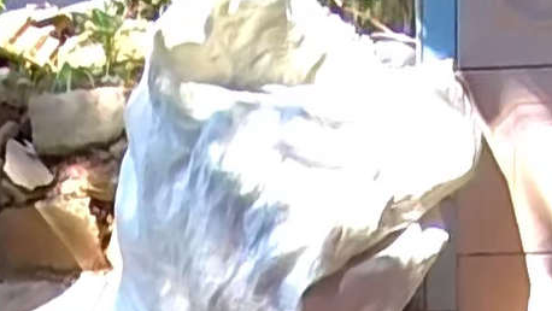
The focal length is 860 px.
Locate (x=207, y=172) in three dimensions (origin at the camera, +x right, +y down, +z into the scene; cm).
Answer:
(-9.2, 2.4, 117.3)

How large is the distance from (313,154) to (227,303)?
0.769ft

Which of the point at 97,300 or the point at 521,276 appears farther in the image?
the point at 97,300

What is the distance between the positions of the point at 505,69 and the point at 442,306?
16.02 inches

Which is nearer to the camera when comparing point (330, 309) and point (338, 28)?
point (330, 309)

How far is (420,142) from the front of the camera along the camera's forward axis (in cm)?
121.3

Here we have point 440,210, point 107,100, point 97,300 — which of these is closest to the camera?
point 440,210

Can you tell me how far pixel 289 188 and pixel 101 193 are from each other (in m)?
0.88

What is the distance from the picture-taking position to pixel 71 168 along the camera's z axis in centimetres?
193.9

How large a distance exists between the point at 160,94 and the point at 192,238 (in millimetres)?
214

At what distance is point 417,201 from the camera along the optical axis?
119.7 cm

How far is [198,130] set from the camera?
1.19 m

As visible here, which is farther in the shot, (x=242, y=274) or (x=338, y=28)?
(x=338, y=28)

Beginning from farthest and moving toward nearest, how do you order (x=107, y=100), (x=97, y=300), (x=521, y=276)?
1. (x=107, y=100)
2. (x=97, y=300)
3. (x=521, y=276)

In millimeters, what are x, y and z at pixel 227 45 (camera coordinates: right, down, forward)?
(-78, -176, 1390)

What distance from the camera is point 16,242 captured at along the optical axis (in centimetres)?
199.2

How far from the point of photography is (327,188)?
45.60 inches

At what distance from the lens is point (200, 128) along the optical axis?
3.943ft

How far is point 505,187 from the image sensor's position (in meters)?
1.30

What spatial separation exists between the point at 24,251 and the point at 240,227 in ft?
3.28

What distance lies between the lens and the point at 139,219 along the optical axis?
3.982 ft

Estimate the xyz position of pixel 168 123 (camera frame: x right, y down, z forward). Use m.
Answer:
(-0.148, -0.044, 1.192)

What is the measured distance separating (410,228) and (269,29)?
16.28 inches
